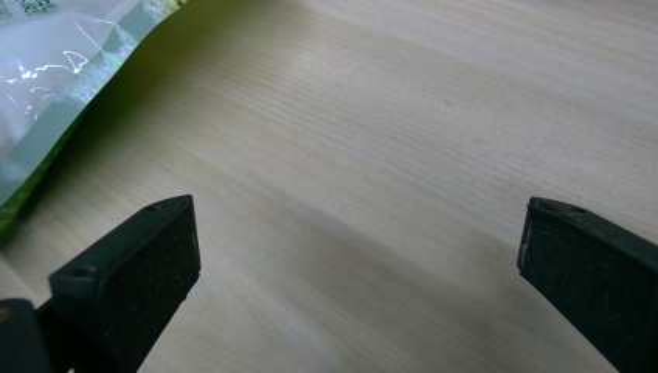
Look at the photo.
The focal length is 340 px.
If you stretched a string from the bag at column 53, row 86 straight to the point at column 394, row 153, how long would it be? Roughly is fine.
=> My estimate is 0.14 m.
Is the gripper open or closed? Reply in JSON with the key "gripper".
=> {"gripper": "open"}
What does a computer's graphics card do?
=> It processes and renders the images shown on the screen.
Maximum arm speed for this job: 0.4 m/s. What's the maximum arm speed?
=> 0.4 m/s
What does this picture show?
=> Two black gripper fingers are held apart over a pale wood-grain surface, with part of a shiny green and clear plastic package at the top left.
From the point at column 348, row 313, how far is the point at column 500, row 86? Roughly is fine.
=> 0.10 m or so.
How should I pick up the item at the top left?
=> Grip it gently by an edge and lift slowly so the thin plastic doesn't tear.
